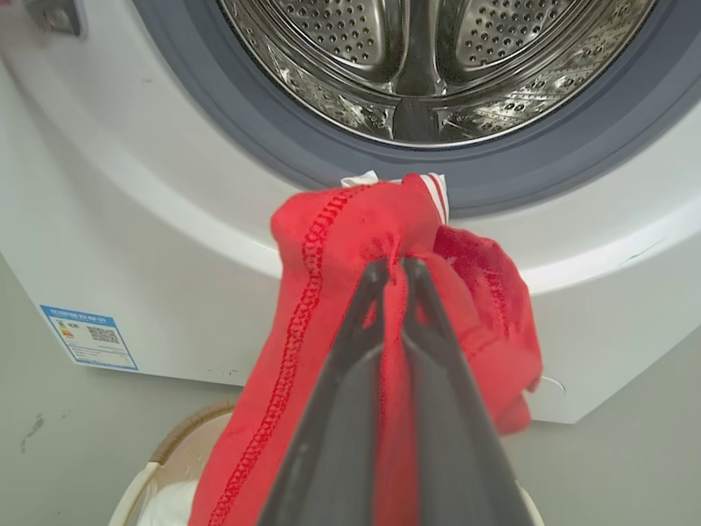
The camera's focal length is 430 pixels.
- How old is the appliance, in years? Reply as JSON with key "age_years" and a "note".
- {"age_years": null, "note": "The age can't be told from the photo."}
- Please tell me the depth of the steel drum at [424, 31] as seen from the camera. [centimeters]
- about 58.0 cm
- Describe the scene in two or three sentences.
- A gripper with dark grey fingers is holding a piece of red fabric in front of a white front-loading washing machine. The machine's round opening shows a shiny metal drum with a grey rubber seal. Below the fabric is part of a round, light-coloured container with something white inside.
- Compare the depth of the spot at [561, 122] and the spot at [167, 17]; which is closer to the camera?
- the spot at [167, 17]
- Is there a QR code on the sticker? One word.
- Yes
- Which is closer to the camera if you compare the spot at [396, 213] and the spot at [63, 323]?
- the spot at [396, 213]
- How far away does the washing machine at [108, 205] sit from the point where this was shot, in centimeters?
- about 32.8 cm
